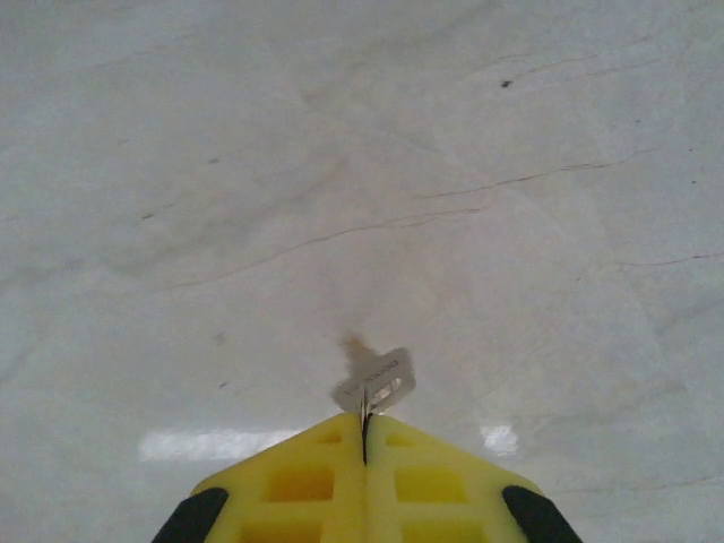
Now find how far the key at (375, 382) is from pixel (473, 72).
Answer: ~10.7 centimeters
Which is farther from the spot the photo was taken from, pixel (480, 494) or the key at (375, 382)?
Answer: the key at (375, 382)
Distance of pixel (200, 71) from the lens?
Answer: ~14.0 centimeters
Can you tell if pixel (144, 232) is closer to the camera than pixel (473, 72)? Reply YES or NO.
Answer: NO
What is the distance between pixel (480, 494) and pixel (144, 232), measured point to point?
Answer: ~13.7 centimeters
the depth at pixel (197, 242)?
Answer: ~15.3 centimeters
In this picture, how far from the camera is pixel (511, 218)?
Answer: ~14.3 centimeters
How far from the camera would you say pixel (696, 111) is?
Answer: ~13.1 centimeters
